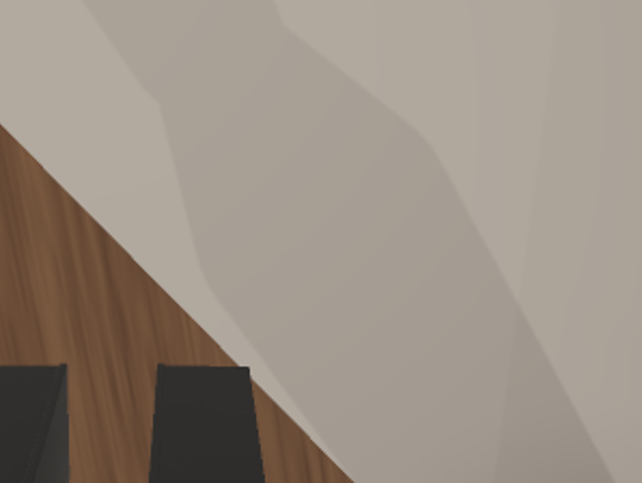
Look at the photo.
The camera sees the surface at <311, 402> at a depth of 11.7 in.
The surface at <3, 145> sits 10.6 in from the camera.
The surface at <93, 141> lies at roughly 10.7 in from the camera.
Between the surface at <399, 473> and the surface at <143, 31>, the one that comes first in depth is the surface at <143, 31>.
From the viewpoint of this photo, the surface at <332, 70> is 10.8 in away.
